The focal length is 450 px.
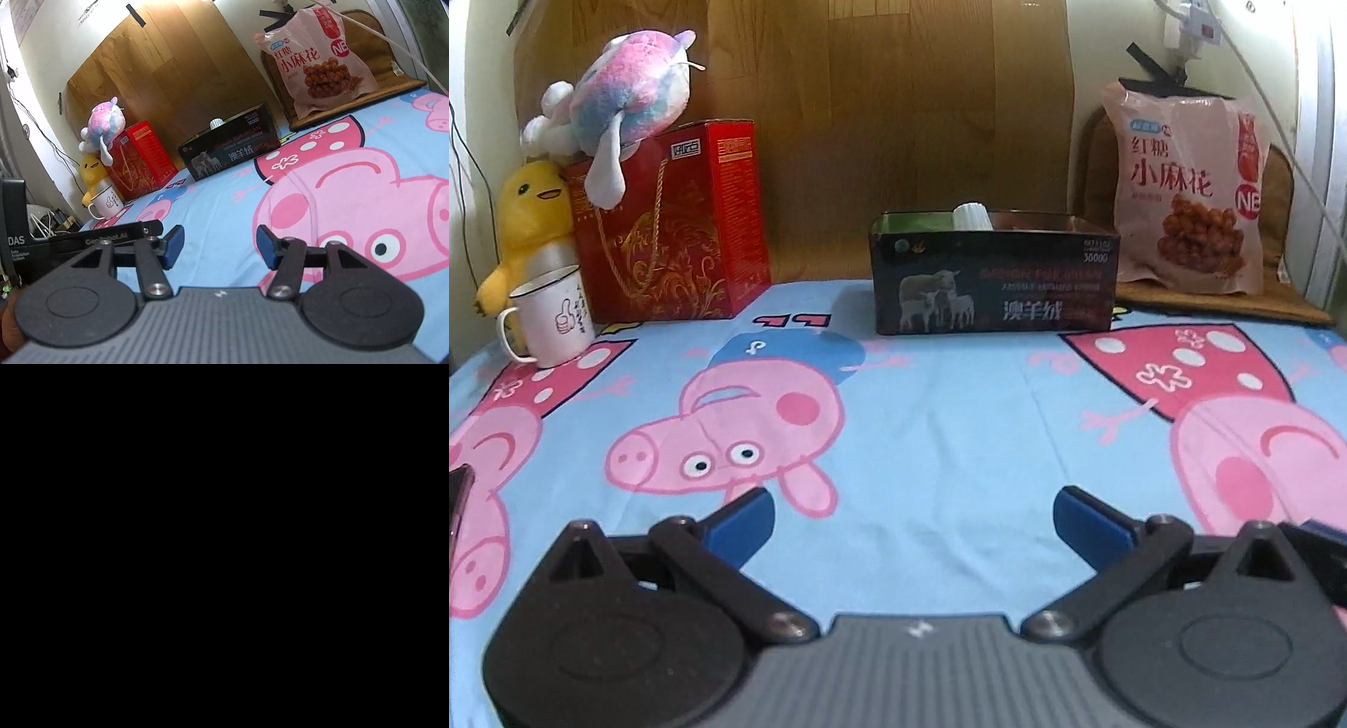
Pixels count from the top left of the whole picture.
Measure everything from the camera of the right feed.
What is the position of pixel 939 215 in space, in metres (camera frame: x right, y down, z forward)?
(0.041, -0.153, 0.436)

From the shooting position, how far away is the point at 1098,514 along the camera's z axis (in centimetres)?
10.5

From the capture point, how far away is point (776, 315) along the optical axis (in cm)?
41.2

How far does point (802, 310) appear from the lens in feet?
1.379

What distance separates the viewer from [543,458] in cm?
23.7

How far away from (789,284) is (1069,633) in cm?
48.9

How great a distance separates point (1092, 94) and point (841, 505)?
51.8cm

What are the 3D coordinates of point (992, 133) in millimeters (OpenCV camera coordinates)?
(103, -261, 445)

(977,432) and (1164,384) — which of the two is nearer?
(977,432)

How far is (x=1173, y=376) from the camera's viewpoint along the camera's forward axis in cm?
28.3

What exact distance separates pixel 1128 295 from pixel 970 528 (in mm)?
331

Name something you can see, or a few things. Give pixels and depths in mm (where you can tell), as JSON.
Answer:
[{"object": "pink-blue plush", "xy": [622, 98], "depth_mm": 305}, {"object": "yellow duck plush", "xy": [528, 215]}, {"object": "red gift box", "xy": [681, 228], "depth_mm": 384}, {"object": "pink snack bag", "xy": [1187, 189], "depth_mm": 383}, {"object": "white ribbed cap", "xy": [972, 215], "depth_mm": 366}, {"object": "black open box", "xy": [992, 272], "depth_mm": 335}]

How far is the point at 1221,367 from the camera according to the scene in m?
0.290

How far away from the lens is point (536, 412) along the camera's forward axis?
285 mm

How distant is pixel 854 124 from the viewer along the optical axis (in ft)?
1.458

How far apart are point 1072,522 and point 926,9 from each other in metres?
0.502

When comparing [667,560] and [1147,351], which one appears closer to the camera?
[667,560]

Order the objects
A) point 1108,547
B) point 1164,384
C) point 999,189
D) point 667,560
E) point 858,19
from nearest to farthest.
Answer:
point 667,560, point 1108,547, point 1164,384, point 858,19, point 999,189
